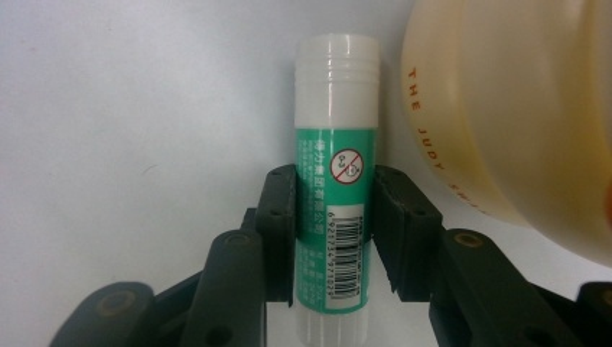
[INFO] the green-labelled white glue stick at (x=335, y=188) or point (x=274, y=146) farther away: Point (x=274, y=146).
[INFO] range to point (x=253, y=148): 11.0 centimeters.
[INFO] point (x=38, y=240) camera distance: 11.0 centimeters.
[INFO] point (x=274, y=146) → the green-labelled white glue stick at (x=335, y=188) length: 4.1 centimeters.
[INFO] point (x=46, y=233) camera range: 11.0 centimeters.
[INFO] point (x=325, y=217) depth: 7.8 centimeters.
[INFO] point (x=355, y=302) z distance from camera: 8.3 centimeters.
